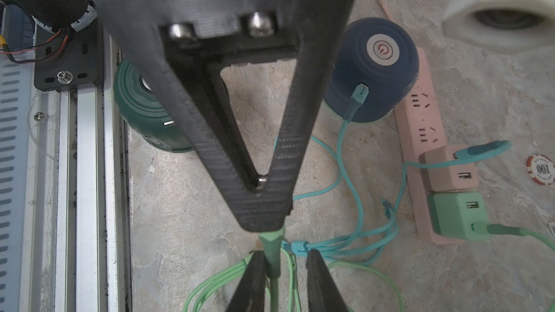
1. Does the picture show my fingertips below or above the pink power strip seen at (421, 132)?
below
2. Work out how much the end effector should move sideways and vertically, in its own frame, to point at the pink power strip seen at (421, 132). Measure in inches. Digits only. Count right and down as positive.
(+6.6, +1.5)
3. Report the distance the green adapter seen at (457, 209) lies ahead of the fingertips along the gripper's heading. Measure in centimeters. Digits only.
10.1
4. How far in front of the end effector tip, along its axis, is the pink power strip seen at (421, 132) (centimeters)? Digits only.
18.8
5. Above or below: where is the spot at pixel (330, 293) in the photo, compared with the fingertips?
below
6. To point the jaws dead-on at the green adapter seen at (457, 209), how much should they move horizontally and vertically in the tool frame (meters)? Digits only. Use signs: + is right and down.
(+0.164, +0.071)
